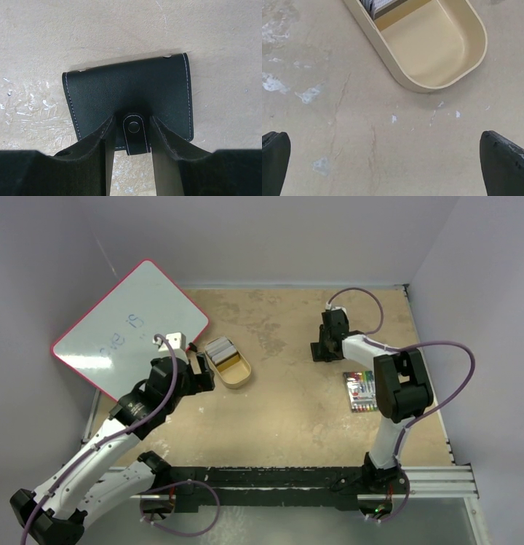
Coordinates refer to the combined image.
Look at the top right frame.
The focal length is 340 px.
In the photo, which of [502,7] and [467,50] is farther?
[502,7]

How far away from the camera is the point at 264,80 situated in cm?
32.3

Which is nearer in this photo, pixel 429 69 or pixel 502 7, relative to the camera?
pixel 429 69

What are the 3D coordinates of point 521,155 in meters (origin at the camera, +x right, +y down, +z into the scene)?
(0.043, 0.019, 0.112)

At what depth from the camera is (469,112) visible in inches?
14.47

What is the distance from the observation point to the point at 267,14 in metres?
0.331

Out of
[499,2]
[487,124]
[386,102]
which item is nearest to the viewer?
[386,102]

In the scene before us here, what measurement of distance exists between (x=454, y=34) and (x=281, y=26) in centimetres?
18.3

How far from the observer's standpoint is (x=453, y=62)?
0.368 metres

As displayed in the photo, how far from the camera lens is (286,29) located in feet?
1.094

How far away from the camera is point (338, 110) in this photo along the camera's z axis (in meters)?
0.336

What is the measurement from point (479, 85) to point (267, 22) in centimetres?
23.3

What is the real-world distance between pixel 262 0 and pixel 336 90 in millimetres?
116

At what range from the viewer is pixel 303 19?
338 millimetres

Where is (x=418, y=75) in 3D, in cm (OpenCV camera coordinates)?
(2.7, -2.4, 35.6)

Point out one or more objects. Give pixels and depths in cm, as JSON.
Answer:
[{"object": "gold oval tin", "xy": [475, 60], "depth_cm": 34.2}]

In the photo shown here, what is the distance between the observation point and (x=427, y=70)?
35.9cm

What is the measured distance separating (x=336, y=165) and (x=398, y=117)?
0.078 meters
